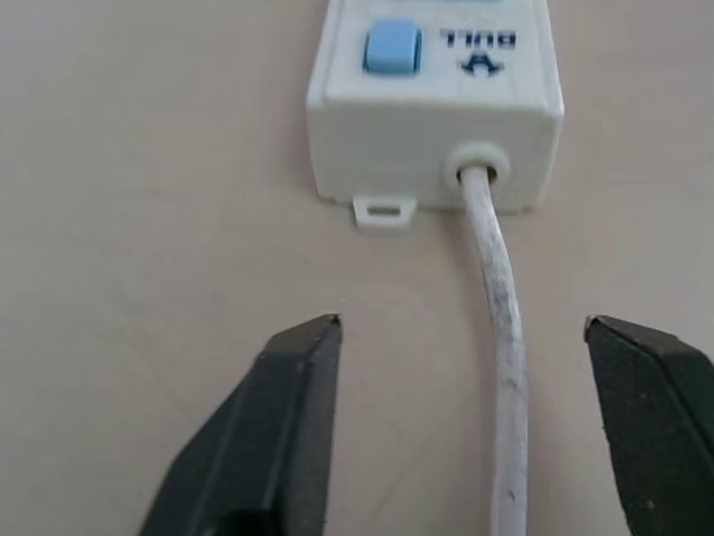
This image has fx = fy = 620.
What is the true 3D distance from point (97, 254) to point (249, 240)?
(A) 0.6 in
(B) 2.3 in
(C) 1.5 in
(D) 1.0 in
(C)

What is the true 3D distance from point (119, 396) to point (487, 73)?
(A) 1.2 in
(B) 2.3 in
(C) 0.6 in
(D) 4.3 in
(D)

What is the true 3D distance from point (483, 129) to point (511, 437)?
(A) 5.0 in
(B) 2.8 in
(B)

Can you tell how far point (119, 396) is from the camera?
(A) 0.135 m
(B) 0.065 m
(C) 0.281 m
(A)

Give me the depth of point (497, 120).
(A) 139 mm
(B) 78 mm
(A)

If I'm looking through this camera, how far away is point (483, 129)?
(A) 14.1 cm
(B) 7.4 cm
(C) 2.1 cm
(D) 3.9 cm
(A)

